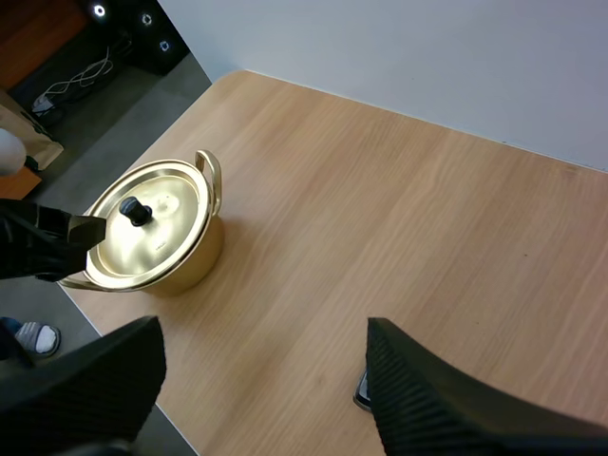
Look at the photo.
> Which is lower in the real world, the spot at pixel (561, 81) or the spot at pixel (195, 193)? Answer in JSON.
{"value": "spot at pixel (195, 193)"}
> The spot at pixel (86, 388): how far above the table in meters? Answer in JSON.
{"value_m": 0.290}
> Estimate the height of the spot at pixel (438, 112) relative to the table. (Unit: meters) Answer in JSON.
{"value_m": 0.018}
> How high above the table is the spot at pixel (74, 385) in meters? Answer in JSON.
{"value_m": 0.294}
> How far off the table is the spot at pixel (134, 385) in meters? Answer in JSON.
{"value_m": 0.271}
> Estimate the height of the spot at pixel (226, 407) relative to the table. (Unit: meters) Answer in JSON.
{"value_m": 0.000}
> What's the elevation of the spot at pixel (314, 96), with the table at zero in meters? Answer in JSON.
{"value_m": 0.000}
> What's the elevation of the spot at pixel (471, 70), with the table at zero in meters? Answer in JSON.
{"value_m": 0.087}
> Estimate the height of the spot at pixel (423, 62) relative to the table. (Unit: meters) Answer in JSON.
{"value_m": 0.085}
